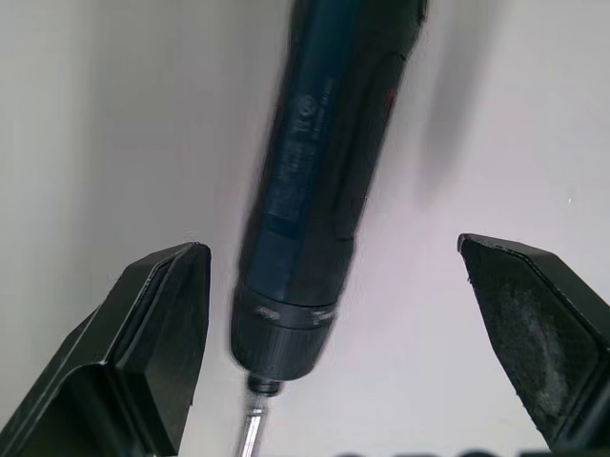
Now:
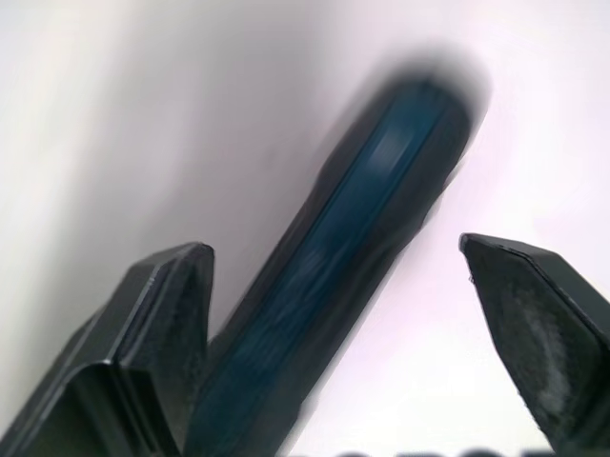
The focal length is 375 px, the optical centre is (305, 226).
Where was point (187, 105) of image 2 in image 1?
[222, 18]
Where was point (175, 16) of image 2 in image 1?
out of view
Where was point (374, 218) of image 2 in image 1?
moved
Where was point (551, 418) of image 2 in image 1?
on the gripper
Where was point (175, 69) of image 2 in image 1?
out of view
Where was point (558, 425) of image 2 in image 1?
on the gripper
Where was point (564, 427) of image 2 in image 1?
on the gripper
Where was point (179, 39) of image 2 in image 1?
out of view
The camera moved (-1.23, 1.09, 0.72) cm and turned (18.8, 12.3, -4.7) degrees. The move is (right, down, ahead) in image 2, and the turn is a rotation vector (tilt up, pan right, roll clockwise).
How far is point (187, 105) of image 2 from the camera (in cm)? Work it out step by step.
Same point in image 1: (222, 18)
Lens distortion: small
Corrected for the turn = (222, 18) rotated by (-18.8, -12.3, 4.7) degrees = (159, 142)
Parallax in y = 142 - 105 = 37 px
Pixels from centre = 142 - 226 = -84 px
Depth = (focal length * move down - pixels from centre * move ahead) / parallax = (375 * 1.09 - (-84) * 0.72) / 37 = (408.75 - (-60.48)) / 37 = 469.23 / 37 = 12.7 cm
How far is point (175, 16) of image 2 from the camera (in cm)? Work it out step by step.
Same point in image 1: out of view, so can't triangulate
Depth by eye ~ 13.5 cm
